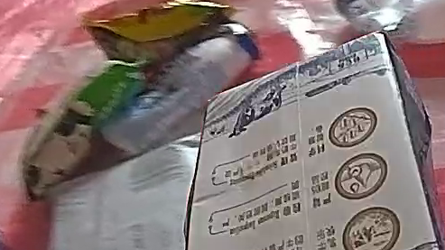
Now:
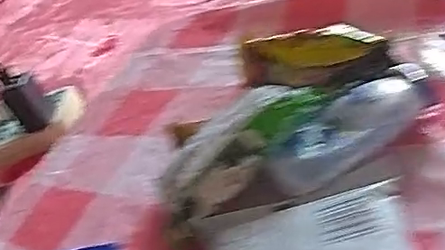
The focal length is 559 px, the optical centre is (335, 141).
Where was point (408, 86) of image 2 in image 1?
[230, 42]
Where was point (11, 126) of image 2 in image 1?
out of view
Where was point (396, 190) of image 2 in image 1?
hidden
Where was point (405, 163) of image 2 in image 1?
hidden
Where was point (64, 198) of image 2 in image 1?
out of view
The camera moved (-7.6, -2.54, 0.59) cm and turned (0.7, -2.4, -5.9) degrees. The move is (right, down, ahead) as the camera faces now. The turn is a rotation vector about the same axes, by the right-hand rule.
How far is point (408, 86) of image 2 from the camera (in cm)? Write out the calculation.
Match in image 1: (230, 42)
Lens distortion: small
Without the rotation = (230, 42) rotated by (-0.7, 2.4, 5.9) degrees = (264, 41)
Parallax in x = 264 - 408 = -144 px
Pixels from centre = 264 - 335 = -71 px
Depth = (focal length · move right - pixels from centre · move ahead) / parallax = (559 · (-7.6) - (-71) · 0.59) / (-144) = (-4248.4 - (-41.89)) / (-144) = -4206.51 / (-144) = 29.2 cm
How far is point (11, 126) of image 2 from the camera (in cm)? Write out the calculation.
Match in image 1: out of view, so can't triangulate
Depth by eye ≈ 65.4 cm
